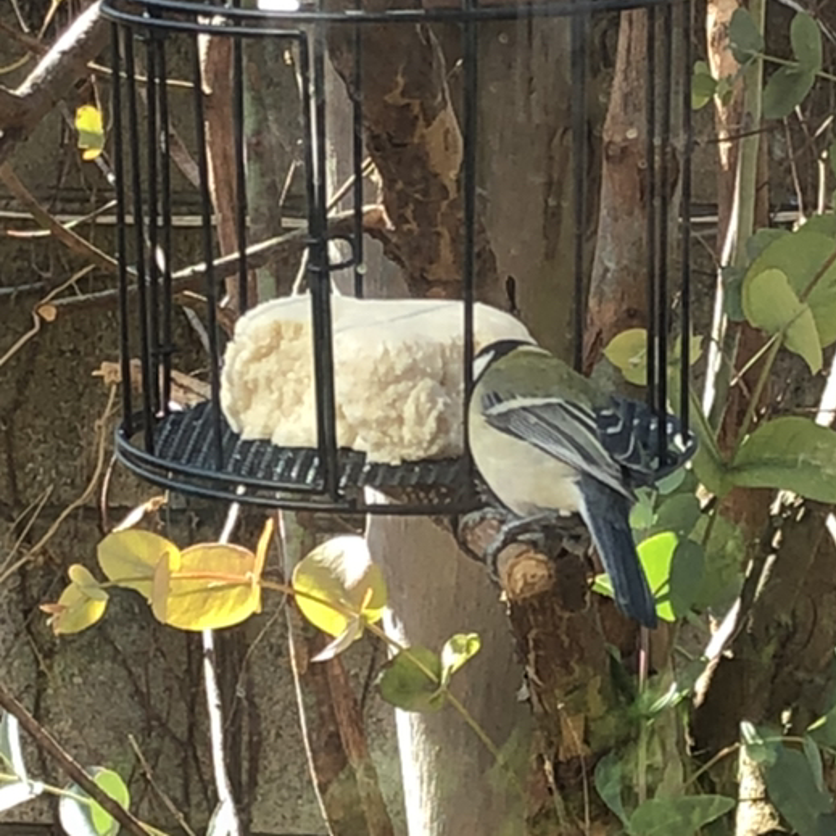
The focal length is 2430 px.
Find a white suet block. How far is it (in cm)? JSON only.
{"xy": [366, 372], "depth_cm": 91.0}
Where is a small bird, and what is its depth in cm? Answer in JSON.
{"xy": [567, 453], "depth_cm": 83.8}
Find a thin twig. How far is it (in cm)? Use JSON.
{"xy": [234, 260], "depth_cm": 109.2}
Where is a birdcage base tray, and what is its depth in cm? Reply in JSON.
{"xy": [287, 469], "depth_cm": 88.0}
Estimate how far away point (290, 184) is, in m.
1.296
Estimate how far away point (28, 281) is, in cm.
146.3
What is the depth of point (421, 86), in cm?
97.5
